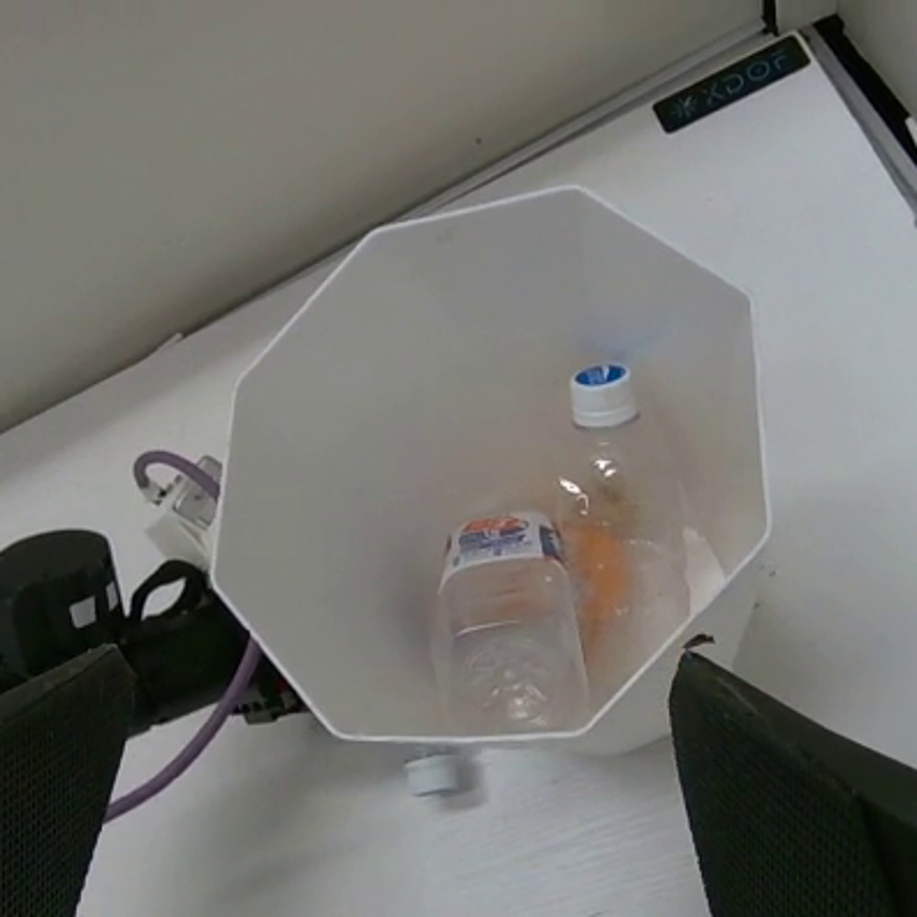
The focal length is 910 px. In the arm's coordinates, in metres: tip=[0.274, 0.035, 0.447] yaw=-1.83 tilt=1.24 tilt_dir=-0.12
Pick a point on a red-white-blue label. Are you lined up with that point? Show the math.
Red-white-blue label: pixel (501, 543)
Going straight down, the gripper lands at: (703, 821)
Offset right in the picture ≈ -0.070 m
Offset up in the picture ≈ 0.128 m
Picture right, in the arm's axes = (cos(yaw), sin(yaw)) = (cos(-1.83), sin(-1.83)) = (-0.256, -0.967)
Picture up, in the arm's axes = (-sin(yaw), cos(yaw)) = (0.967, -0.256)
Move = offset right × picture right + offset up × picture up = -0.070 × (-0.256, -0.967) + 0.128 × (0.967, -0.256) = (0.142, 0.035) m
New position = tip + move = (0.274, 0.035) + (0.142, 0.035) = (0.416, 0.070) m
Length of the move = √(0.142² + 0.035²) = 0.146 m
Lined up (within 0.02 m)? 0.146 ≥ 0.02, so no
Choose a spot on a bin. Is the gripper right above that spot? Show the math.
Bin: pixel (320, 443)
Going straight down, the gripper lands at: (703, 821)
Offset right in the picture ≈ -0.125 m
Offset up in the picture ≈ 0.152 m
Picture right, in the arm's axes = (cos(yaw), sin(yaw)) = (cos(-1.83), sin(-1.83)) = (-0.256, -0.967)
Picture up, in the arm's axes = (-sin(yaw), cos(yaw)) = (0.967, -0.256)
Move = offset right × picture right + offset up × picture up = -0.125 × (-0.256, -0.967) + 0.152 × (0.967, -0.256) = (0.179, 0.082) m
New position = tip + move = (0.274, 0.035) + (0.179, 0.082) = (0.453, 0.117) m
Length of the move = √(0.179² + 0.082²) = 0.197 m
Lined up (within 0.02 m)? 0.197 ≥ 0.02, so no
